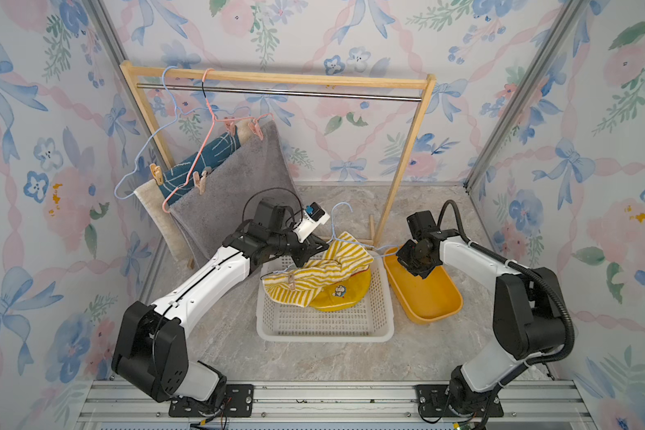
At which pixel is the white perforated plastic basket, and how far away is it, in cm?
(371, 319), 87.5 cm
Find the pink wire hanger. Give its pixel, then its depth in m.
(188, 182), 0.655 m
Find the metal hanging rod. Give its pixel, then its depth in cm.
(150, 85), 63.2 cm
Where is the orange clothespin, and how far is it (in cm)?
(156, 170), 66.6 cm
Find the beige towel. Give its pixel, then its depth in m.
(151, 196), 0.713 m
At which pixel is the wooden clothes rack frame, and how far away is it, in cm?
(130, 70), 60.3 cm
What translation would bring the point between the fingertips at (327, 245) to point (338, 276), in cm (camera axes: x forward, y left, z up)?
2.1, -3.1, -8.3
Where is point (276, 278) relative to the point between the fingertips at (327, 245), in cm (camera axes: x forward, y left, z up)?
1.1, 13.2, -8.6
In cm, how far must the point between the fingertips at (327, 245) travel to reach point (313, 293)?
16.0
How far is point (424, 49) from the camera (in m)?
0.875
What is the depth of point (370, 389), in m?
0.790
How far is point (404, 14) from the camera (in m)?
0.814
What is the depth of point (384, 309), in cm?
82.0
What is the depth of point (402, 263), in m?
0.874
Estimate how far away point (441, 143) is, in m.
1.129
